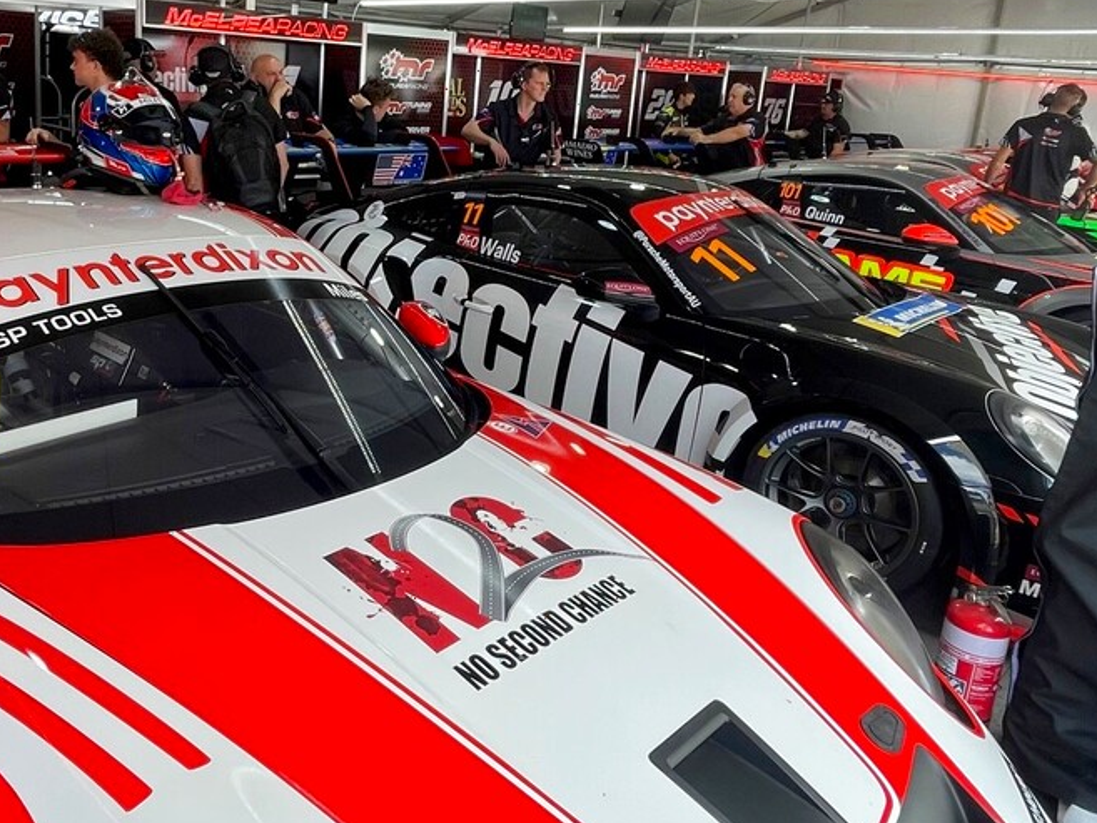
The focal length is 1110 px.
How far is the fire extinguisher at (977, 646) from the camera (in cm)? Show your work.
Endpoints: (1001, 588), (959, 695)
Actual size ~ 27.3 cm
Size in pixels = sqrt((1001 - 959)**2 + (695 - 588)**2) = 115 px
Distance = focal length * actual size / size in pixels = 1110 * 27.3 / 115 = 263.5 cm
